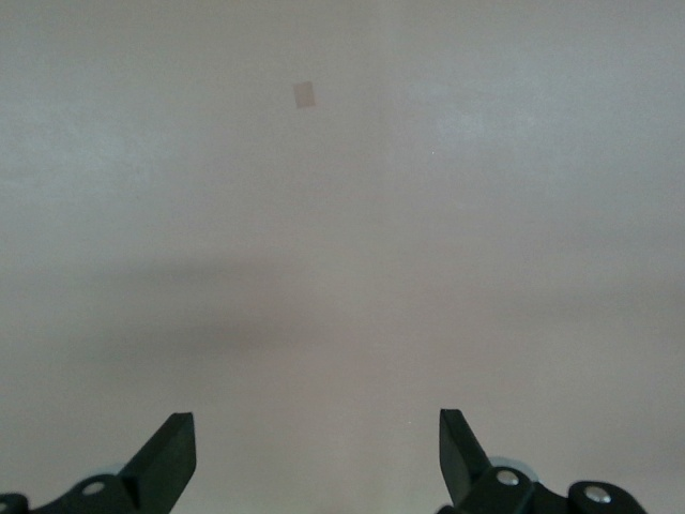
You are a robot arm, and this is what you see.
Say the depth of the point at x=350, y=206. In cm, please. 53.8
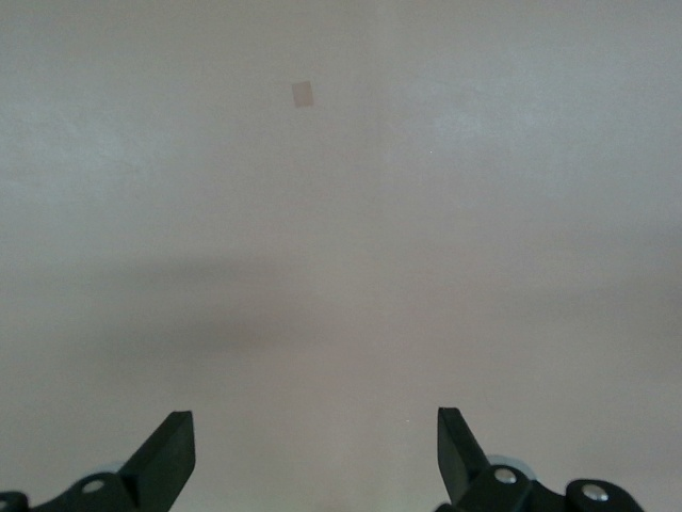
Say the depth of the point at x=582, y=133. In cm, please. 52.2
